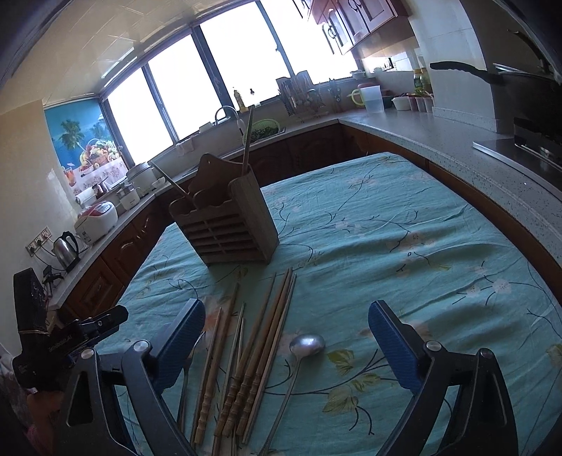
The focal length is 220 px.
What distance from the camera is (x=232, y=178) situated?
322 mm

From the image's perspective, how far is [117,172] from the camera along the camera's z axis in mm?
1682

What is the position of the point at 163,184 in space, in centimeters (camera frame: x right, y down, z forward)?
(-99.4, -45.9, 153.0)

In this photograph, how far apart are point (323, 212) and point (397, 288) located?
21.5 centimetres

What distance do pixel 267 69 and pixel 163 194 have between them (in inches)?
54.66

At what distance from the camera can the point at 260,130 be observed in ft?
4.698

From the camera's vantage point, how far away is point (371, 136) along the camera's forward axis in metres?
0.719

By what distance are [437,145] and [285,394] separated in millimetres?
522

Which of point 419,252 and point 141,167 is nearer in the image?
point 419,252

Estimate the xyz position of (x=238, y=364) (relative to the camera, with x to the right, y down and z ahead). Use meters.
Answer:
(-0.050, 0.134, 0.202)

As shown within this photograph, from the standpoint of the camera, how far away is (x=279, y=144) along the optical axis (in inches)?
48.60

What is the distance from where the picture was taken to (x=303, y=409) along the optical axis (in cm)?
14.6

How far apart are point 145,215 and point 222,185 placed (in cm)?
127.7

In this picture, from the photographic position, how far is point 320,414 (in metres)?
0.137

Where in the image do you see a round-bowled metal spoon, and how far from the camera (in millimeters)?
[305, 345], 196 millimeters

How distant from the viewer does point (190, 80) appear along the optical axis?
148.4 cm

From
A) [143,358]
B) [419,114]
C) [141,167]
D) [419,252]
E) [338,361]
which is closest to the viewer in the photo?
[143,358]

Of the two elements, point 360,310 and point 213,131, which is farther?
point 213,131
